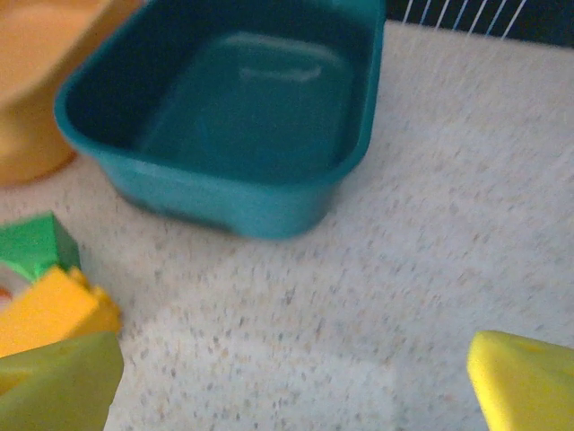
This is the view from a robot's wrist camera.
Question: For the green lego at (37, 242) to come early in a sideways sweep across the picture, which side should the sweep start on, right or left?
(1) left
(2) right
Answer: (1)

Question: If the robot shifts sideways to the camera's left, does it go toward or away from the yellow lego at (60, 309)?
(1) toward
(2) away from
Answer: (1)

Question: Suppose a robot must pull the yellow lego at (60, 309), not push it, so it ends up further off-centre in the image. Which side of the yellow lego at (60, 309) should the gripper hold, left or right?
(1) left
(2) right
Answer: (1)

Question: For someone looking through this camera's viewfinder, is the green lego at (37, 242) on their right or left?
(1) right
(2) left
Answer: (2)

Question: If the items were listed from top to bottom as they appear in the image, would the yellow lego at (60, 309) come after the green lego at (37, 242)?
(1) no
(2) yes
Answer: (2)

